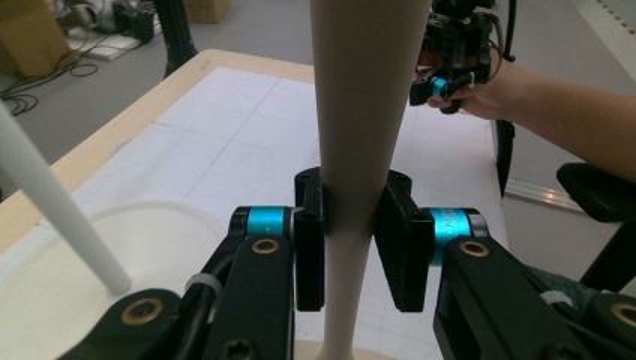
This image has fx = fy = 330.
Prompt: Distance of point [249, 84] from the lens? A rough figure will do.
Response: 58 cm, roughly.

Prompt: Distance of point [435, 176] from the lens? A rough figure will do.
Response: 44 cm, roughly.

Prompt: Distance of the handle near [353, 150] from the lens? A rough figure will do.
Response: 8 cm, roughly.

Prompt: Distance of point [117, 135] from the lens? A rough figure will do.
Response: 48 cm, roughly.

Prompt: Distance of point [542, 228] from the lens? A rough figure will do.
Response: 117 cm, roughly.

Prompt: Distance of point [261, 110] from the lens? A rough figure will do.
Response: 53 cm, roughly.

